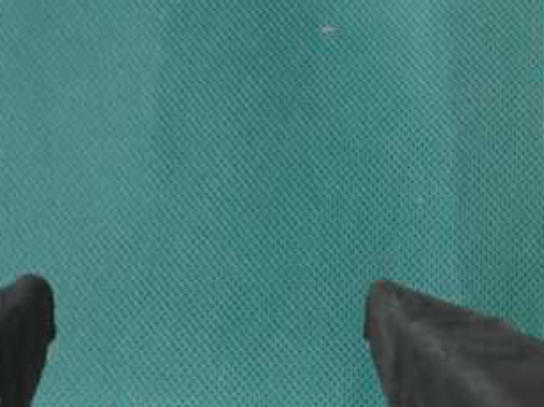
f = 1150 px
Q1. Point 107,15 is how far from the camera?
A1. 10.5 inches.

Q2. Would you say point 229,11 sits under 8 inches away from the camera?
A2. No.

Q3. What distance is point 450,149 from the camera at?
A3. 10.4 inches.

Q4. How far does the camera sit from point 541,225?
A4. 10.3 inches.

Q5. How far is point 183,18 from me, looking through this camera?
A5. 10.5 inches.

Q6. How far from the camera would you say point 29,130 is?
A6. 10.2 inches.

